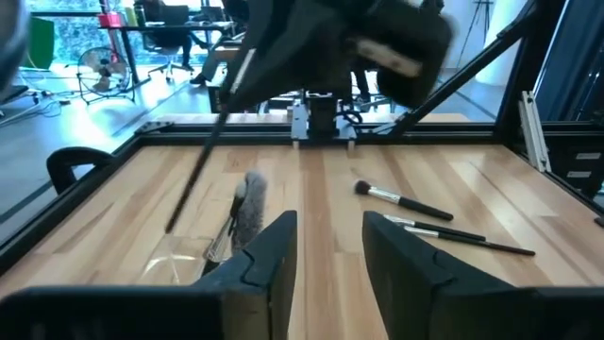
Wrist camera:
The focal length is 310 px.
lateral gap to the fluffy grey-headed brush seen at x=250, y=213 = Left 1.9 inches
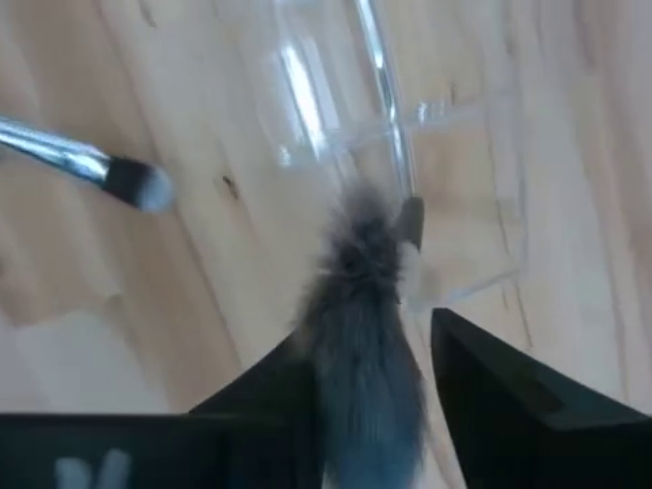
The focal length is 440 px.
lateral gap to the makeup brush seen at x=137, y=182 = Left 3.7 inches
